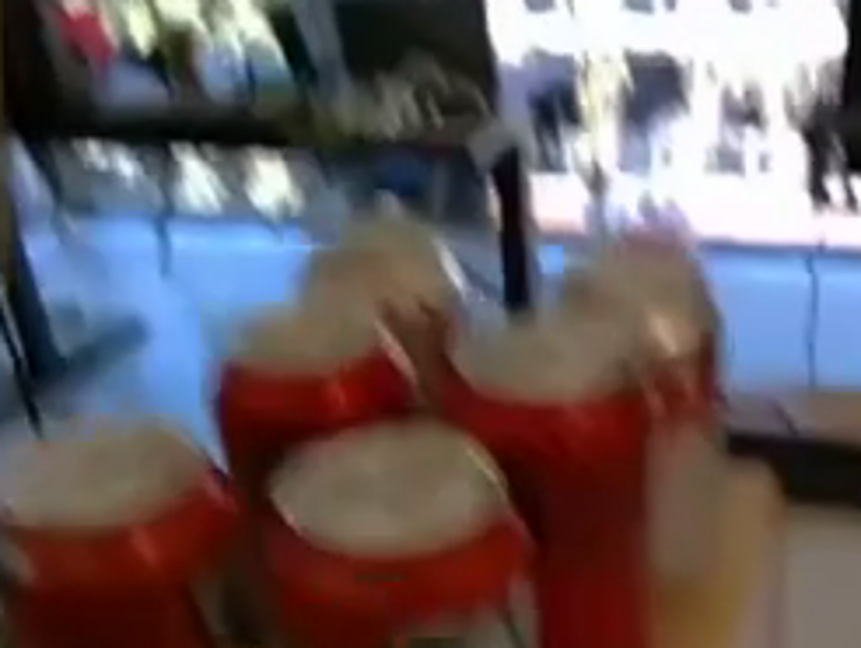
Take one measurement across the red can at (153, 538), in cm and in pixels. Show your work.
Real size ≈ 6.3 cm
Endpoints: (8, 621), (233, 493)
Size in pixels = √((233 − 8)² + (621 − 493)²) = 259 px
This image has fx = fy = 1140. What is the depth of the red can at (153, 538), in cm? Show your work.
Distance from the camera = focal length × real size ÷ size in pixels = 1140 × 6.3 ÷ 259 = 27.7 cm
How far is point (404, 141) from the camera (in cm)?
204.2
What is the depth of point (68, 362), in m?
2.942
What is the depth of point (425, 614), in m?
0.261
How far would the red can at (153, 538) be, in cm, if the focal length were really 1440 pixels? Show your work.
Distance from the camera = focal length × real size ÷ size in pixels = 1440 × 6.3 ÷ 259 = 35.0 cm
